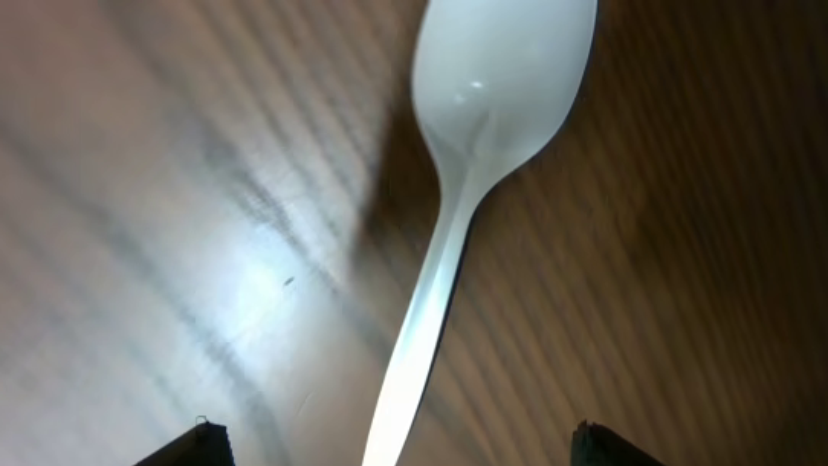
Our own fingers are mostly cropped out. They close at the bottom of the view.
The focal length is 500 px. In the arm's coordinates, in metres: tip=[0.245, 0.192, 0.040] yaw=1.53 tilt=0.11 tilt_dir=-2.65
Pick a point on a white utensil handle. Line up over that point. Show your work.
White utensil handle: at (413, 356)
Spot straight below the gripper: (401, 335)
Error right in the image ≈ 0.004 m
Error up in the image ≈ -0.007 m
Image right, in the arm's axes = (cos(yaw), sin(yaw)) = (cos(1.53), sin(1.53)) = (0.041, 0.999)
Image up, in the arm's axes = (-sin(yaw), cos(yaw)) = (-0.999, 0.041)
Move = error right * image right + error up * image up = 0.004 * (0.041, 0.999) + (-0.007) * (-0.999, 0.041) = (0.007, 0.004) m
Target = tip + move = (0.245, 0.192) + (0.007, 0.004) = (0.252, 0.196) m
Distance to move = sqrt(0.007^2 + 0.004^2) = 0.008 m
Lined up before moving (within 0.02 m)? 0.008 < 0.02, so yes
